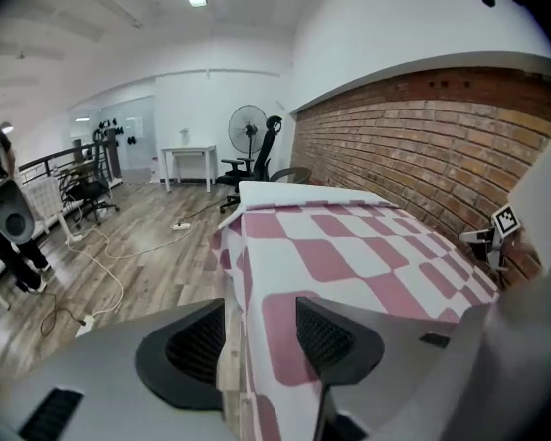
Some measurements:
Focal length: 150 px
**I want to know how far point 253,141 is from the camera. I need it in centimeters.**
241.8 centimeters.

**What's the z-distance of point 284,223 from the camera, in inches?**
10.6 inches.

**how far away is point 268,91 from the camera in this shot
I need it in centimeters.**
221.7 centimeters.

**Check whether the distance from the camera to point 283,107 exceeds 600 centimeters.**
No.

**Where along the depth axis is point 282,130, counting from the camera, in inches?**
101.9 inches.

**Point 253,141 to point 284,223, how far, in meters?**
2.575 meters.

